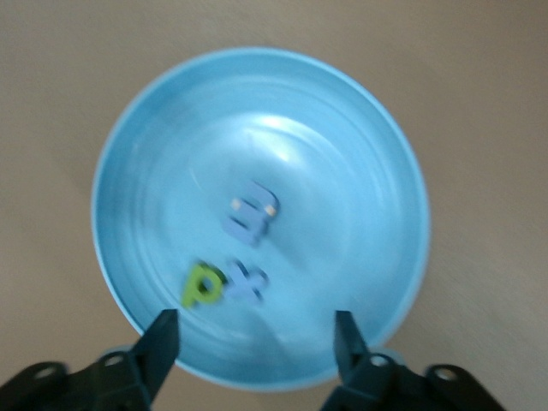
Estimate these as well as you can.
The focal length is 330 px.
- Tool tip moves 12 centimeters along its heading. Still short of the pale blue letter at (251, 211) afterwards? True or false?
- False
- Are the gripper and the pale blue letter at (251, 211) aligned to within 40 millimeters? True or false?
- False
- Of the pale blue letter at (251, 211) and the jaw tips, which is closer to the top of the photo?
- The pale blue letter at (251, 211)
